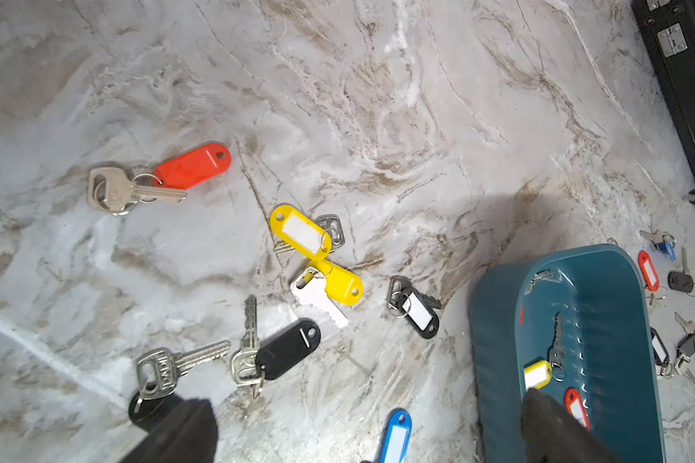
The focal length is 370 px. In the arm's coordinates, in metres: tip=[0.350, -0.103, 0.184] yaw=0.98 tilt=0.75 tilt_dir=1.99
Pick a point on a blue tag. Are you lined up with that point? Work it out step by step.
Blue tag: pixel (398, 429)
Spot straight below the gripper: (256, 324)
Offset right in the image ≈ 0.109 m
Offset up in the image ≈ -0.080 m
Image right, in the arm's axes = (cos(yaw), sin(yaw)) = (cos(0.98), sin(0.98)) = (0.557, 0.830)
Image up, in the arm's axes = (-sin(yaw), cos(yaw)) = (-0.830, 0.557)
Move = offset right · image right + offset up · image up = 0.109 · (0.557, 0.830) + (-0.080) · (-0.830, 0.557) = (0.127, 0.046) m
New position = tip + move = (0.350, -0.103) + (0.127, 0.046) = (0.477, -0.057) m
Length of the move = √(0.127² + 0.046²) = 0.135 m
Lined up (within 0.02 m)? 0.135 ≥ 0.02, so no
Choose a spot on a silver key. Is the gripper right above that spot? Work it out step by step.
Silver key: pixel (164, 365)
Spot straight below the gripper: (256, 324)
Offset right in the image ≈ -0.053 m
Offset up in the image ≈ -0.019 m
Image right, in the arm's axes = (cos(yaw), sin(yaw)) = (cos(0.98), sin(0.98)) = (0.557, 0.830)
Image up, in the arm's axes = (-sin(yaw), cos(yaw)) = (-0.830, 0.557)
Move = offset right · image right + offset up · image up = -0.053 · (0.557, 0.830) + (-0.019) · (-0.830, 0.557) = (-0.014, -0.055) m
New position = tip + move = (0.350, -0.103) + (-0.014, -0.055) = (0.336, -0.158) m
Length of the move = √((-0.014)² + (-0.055)²) = 0.057 m
Lined up (within 0.02 m)? 0.057 ≥ 0.02, so no
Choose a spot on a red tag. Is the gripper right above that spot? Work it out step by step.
Red tag: pixel (203, 163)
Spot straight below the gripper: (256, 324)
Offset right in the image ≈ -0.039 m
Offset up in the image ≈ 0.099 m
Image right, in the arm's axes = (cos(yaw), sin(yaw)) = (cos(0.98), sin(0.98)) = (0.557, 0.830)
Image up, in the arm's axes = (-sin(yaw), cos(yaw)) = (-0.830, 0.557)
Move = offset right · image right + offset up · image up = -0.039 · (0.557, 0.830) + 0.099 · (-0.830, 0.557) = (-0.104, 0.023) m
New position = tip + move = (0.350, -0.103) + (-0.104, 0.023) = (0.246, -0.080) m
Length of the move = √((-0.104)² + 0.023²) = 0.107 m
Lined up (within 0.02 m)? 0.107 ≥ 0.02, so no
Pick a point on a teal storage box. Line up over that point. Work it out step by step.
Teal storage box: pixel (589, 286)
Spot straight below the gripper: (256, 324)
Offset right in the image ≈ 0.319 m
Offset up in the image ≈ 0.016 m
Image right, in the arm's axes = (cos(yaw), sin(yaw)) = (cos(0.98), sin(0.98)) = (0.557, 0.830)
Image up, in the arm's axes = (-sin(yaw), cos(yaw)) = (-0.830, 0.557)
Move = offset right · image right + offset up · image up = 0.319 · (0.557, 0.830) + 0.016 · (-0.830, 0.557) = (0.164, 0.274) m
New position = tip + move = (0.350, -0.103) + (0.164, 0.274) = (0.514, 0.171) m
Length of the move = √(0.164² + 0.274²) = 0.319 m
Lined up before the move (within 0.02 m)? 0.319 ≥ 0.02, so no
